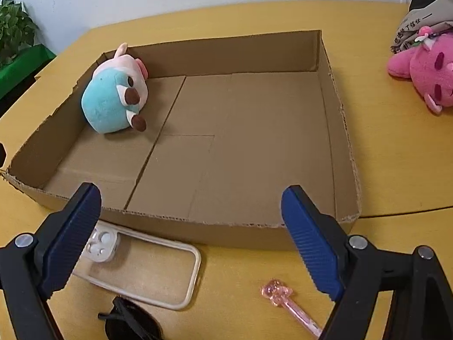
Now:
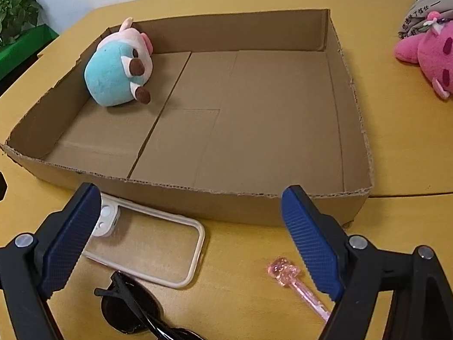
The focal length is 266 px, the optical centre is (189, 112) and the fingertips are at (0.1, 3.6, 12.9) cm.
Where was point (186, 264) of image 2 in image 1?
[183, 287]
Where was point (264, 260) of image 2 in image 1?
[259, 282]
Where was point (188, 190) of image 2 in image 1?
[183, 222]
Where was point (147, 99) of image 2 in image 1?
[143, 127]
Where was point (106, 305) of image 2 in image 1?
[109, 328]
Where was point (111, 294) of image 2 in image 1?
[113, 317]
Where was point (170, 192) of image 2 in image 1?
[166, 222]
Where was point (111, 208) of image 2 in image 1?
[111, 235]
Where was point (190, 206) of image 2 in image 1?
[186, 233]
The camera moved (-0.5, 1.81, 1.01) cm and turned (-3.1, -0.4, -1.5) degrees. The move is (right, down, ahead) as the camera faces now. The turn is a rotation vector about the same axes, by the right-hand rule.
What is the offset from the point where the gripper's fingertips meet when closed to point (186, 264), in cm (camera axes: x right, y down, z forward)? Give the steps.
Match in image 1: (183, 287)
Lens distortion: too large to triangulate
Estimated depth: about 22.8 cm
Right of the camera: about -0.4 cm
Down from the camera: about 14.8 cm
Offset = (right, down, depth) - fingertips = (-0.4, 14.8, 22.8) - (0.1, 3.6, 12.9) = (-0.5, 11.2, 9.9) cm
Between the fingers? no
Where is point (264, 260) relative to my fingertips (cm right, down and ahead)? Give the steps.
Match in image 1: (259, 282)
Lens distortion: too large to triangulate
Estimated depth: about 21.3 cm
Right of the camera: about 7.0 cm
Down from the camera: about 13.8 cm
Offset = (right, down, depth) - fingertips = (7.0, 13.8, 21.3) - (0.1, 3.6, 12.9) = (6.9, 10.2, 8.4) cm
Between the fingers? no
